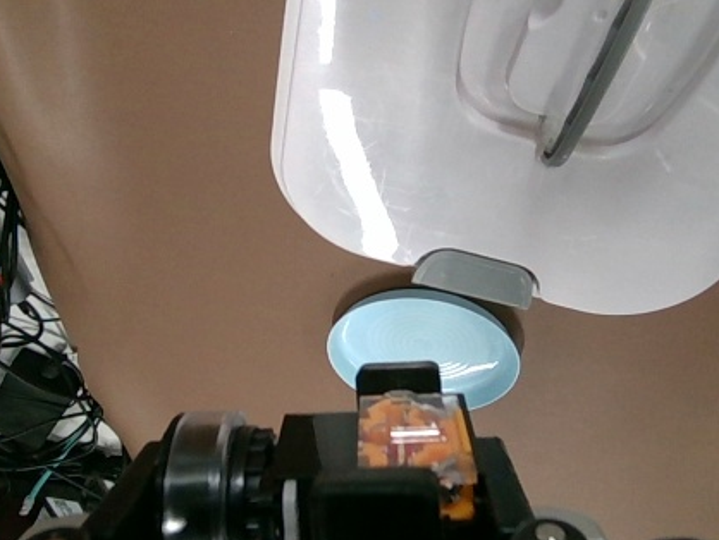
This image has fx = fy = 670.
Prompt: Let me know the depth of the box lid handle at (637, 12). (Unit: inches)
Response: 8.2 inches

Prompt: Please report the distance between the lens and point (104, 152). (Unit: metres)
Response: 0.539 metres

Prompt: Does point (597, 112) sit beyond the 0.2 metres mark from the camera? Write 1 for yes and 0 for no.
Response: 1

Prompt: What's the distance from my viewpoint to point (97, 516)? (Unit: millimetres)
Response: 125 millimetres

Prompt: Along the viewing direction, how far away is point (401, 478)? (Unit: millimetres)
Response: 130 millimetres

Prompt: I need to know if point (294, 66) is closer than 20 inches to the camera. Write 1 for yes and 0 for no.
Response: 1

